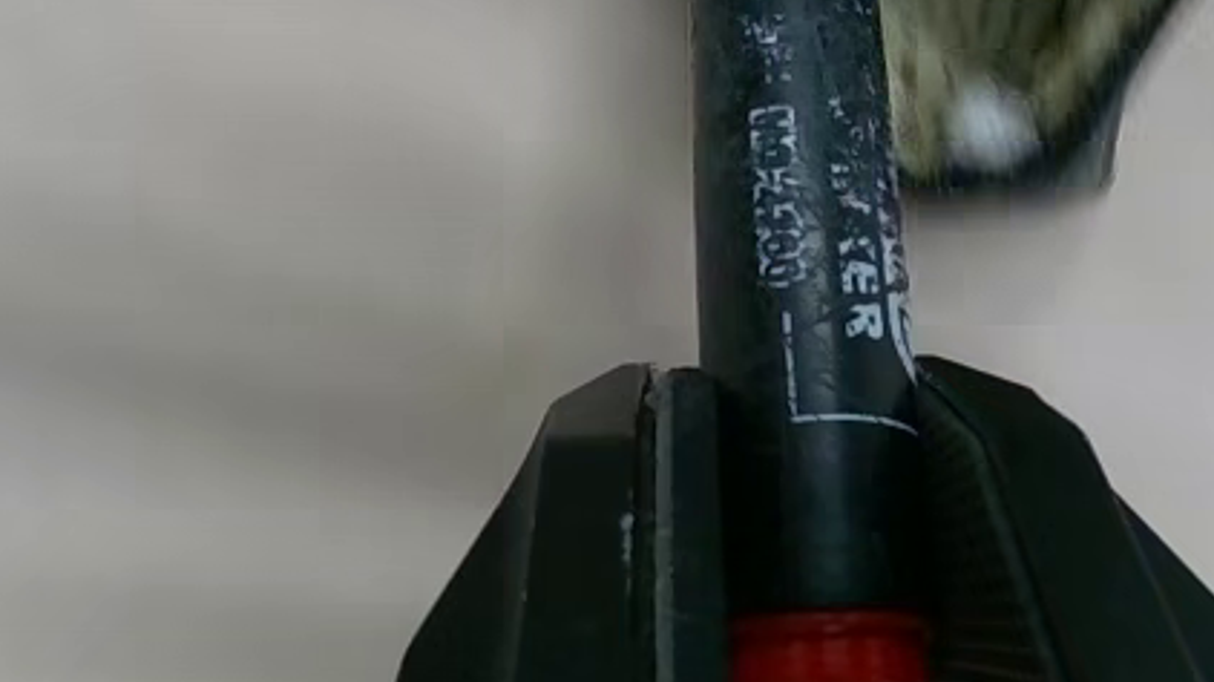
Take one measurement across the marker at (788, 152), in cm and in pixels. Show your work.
True size ≈ 1.7 cm
Endpoints: (694, 158), (889, 147)
Size in pixels = √((889 - 694)² + (158 - 147)²) = 195 px
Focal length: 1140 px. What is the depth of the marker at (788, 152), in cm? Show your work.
Distance from the camera = focal length × true size / size in pixels = 1140 × 1.7 / 195 = 9.9 cm
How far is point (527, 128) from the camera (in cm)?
16.2
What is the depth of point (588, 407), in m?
0.083
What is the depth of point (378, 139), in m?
0.149
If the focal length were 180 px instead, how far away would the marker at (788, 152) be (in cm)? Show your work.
Distance from the camera = focal length × true size / size in pixels = 180 × 1.7 / 195 = 1.6 cm
